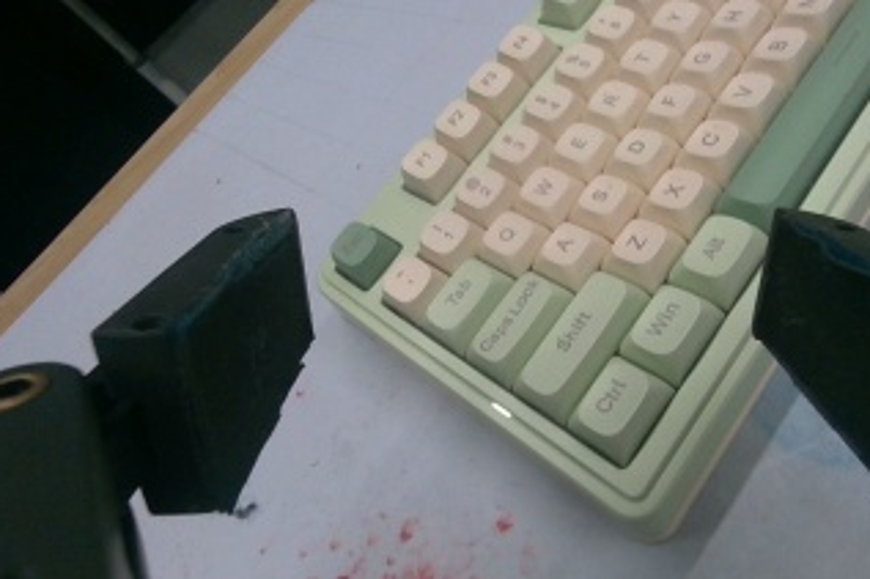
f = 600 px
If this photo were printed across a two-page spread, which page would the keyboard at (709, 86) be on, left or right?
right
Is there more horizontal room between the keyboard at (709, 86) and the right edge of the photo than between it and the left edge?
no
